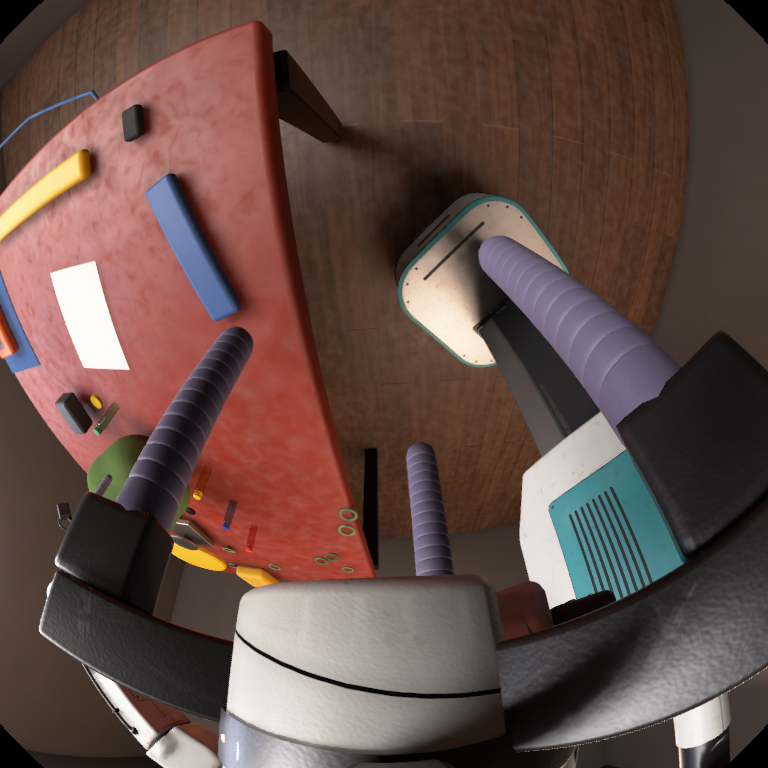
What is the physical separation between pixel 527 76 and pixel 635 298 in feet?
3.68

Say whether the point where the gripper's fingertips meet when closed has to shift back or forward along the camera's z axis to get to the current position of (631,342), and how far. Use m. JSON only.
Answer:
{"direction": "back", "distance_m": 0.101}

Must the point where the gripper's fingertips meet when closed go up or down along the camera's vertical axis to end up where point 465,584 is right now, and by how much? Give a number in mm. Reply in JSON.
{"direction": "down", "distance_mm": 41}

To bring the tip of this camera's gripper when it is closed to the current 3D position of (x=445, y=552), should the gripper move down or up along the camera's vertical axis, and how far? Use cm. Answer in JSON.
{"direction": "down", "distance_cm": 8.7}

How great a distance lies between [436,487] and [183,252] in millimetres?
401

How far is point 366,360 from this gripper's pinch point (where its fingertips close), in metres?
1.22

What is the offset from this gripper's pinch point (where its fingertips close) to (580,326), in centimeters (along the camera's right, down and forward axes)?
(3.9, 0.2, -8.9)

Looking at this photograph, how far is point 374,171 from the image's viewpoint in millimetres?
875

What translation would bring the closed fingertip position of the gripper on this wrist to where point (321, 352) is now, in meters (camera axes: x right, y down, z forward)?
(-0.272, -0.125, 1.185)

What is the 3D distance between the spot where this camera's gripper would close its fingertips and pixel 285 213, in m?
0.31

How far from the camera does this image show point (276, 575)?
115.7cm

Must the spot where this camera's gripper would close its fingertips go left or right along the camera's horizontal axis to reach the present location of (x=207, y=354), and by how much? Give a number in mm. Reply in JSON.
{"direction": "left", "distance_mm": 67}

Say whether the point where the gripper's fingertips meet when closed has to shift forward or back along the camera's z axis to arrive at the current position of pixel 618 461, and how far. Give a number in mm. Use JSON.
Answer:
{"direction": "forward", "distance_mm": 121}

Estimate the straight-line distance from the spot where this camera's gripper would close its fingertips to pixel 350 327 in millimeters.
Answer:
1144

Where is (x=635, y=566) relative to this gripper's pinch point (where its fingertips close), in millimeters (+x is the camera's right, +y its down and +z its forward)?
(238, 185, 46)

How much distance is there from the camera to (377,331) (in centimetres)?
126.9

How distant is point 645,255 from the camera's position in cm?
99.5

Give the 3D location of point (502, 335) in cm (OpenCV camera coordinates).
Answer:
(34.4, -14.1, 84.6)

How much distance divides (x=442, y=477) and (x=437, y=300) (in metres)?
1.35

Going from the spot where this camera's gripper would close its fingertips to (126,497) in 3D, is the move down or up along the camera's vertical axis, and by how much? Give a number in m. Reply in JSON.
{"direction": "down", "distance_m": 0.041}
